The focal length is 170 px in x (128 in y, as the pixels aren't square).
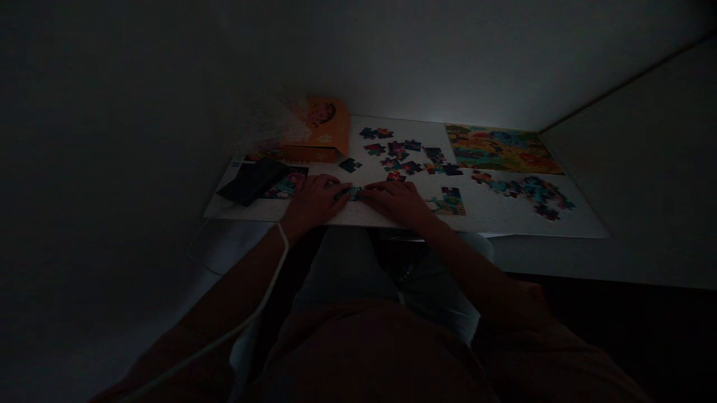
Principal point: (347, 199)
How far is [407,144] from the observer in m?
0.48

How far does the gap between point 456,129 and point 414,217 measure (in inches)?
17.27

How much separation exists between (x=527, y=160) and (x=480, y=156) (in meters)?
0.14

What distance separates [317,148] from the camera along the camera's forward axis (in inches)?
14.71

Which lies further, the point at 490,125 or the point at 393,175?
the point at 490,125

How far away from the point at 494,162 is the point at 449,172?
5.91 inches

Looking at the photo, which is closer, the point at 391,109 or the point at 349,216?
the point at 349,216

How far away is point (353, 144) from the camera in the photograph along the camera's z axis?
0.46 meters

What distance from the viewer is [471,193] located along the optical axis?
41.7 centimetres

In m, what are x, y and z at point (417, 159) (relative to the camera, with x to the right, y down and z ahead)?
(0.185, -0.139, 0.455)

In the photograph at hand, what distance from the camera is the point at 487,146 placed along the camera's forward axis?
504 mm

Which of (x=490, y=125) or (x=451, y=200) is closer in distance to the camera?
(x=451, y=200)

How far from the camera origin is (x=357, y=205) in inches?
14.67

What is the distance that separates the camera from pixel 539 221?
399 mm

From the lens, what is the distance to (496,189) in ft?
1.41

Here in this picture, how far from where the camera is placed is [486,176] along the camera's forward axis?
0.45 metres

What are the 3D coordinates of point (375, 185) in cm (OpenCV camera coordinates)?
(6.0, -3.7, 36.4)

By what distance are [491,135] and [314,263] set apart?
74.2 cm

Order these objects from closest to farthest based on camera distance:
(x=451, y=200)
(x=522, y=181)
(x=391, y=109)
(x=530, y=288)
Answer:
(x=451, y=200)
(x=522, y=181)
(x=391, y=109)
(x=530, y=288)

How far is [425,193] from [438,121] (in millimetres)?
347

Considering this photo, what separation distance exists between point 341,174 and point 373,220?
0.16 m

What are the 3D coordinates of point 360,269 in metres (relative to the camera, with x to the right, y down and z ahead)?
(0.036, 0.249, 0.464)

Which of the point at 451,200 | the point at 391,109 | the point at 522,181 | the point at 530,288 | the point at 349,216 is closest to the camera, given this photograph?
the point at 349,216
